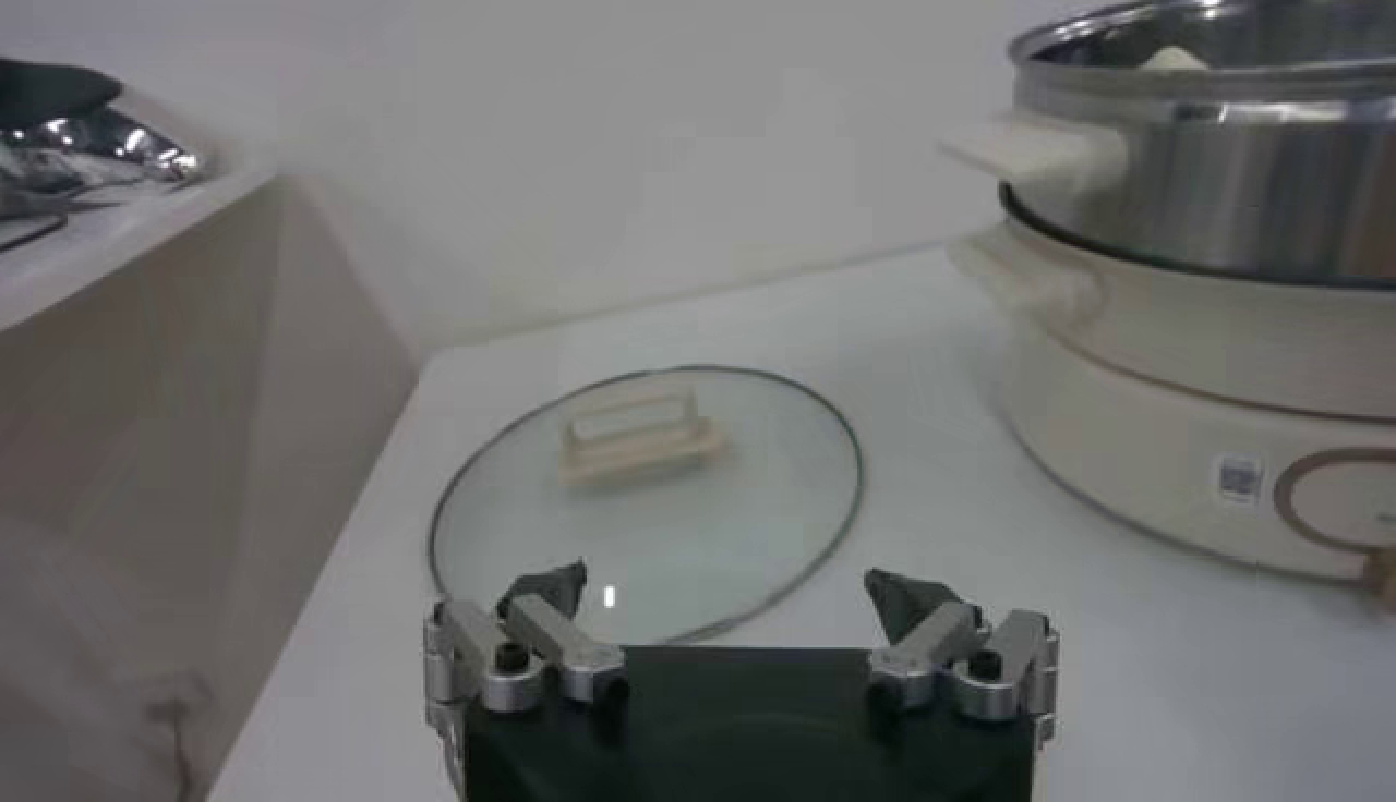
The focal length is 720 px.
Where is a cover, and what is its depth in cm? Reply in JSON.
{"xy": [646, 502], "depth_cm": 45.2}
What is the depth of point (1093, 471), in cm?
36.6
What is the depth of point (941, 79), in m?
0.634
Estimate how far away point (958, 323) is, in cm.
57.1
